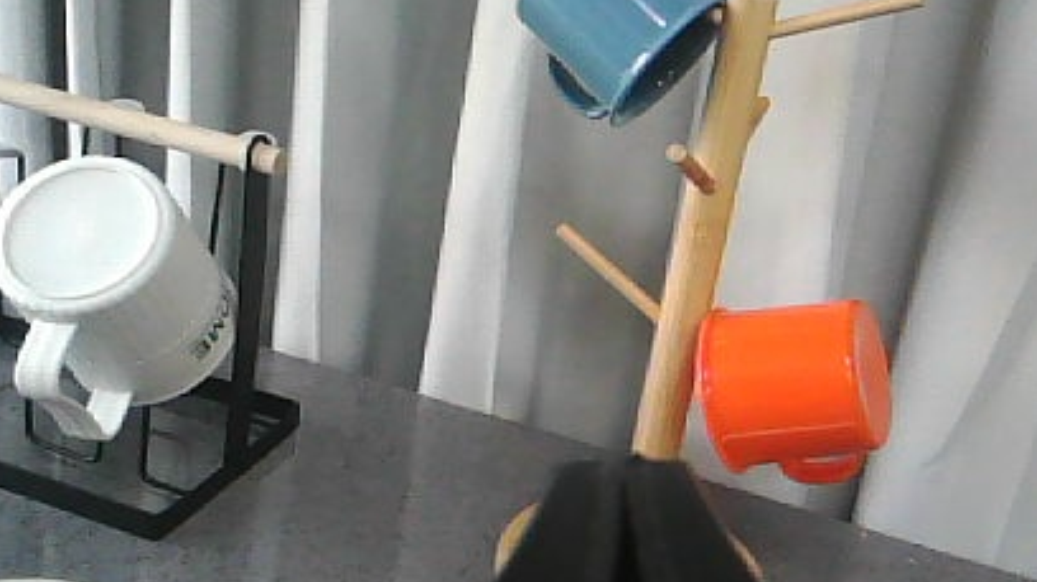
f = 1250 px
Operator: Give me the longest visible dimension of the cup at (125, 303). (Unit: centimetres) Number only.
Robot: 11.5
